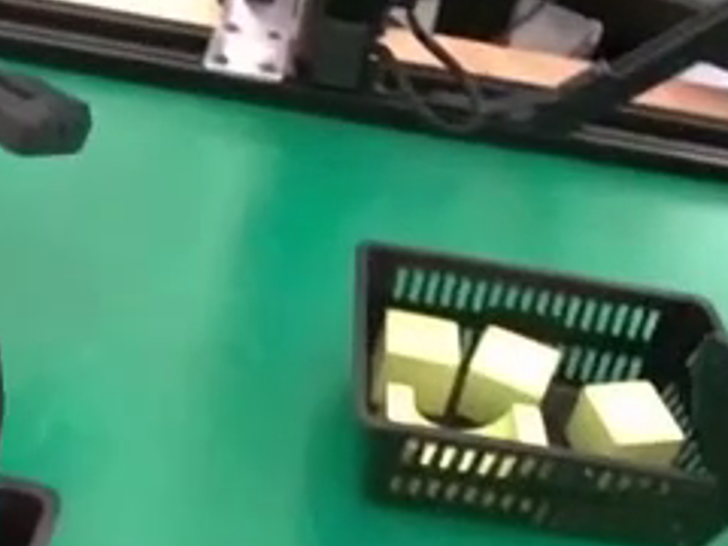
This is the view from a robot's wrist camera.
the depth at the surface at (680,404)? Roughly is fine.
I'd estimate 44 centimeters.
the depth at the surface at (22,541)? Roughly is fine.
I'd estimate 29 centimeters.
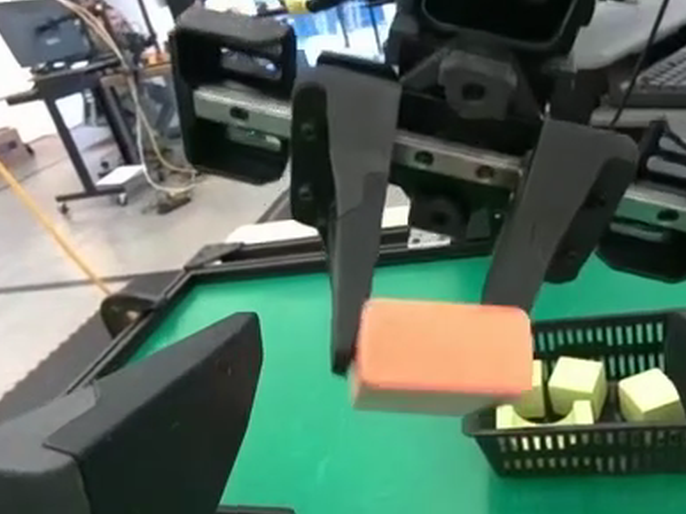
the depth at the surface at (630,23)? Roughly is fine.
I'd estimate 93 centimeters.
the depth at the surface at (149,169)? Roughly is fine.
I'd estimate 495 centimeters.
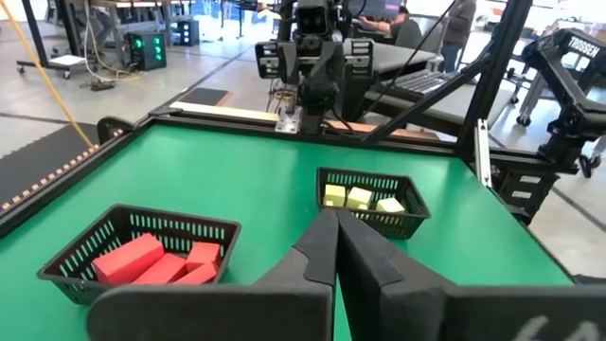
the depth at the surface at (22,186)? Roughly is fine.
I'd estimate 187 centimeters.
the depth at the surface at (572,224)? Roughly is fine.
I'd estimate 217 centimeters.
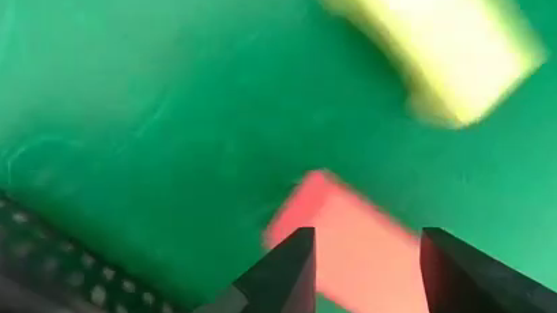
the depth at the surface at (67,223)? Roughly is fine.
I'd estimate 17 centimeters.
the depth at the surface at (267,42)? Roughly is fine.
I'd estimate 16 centimeters.
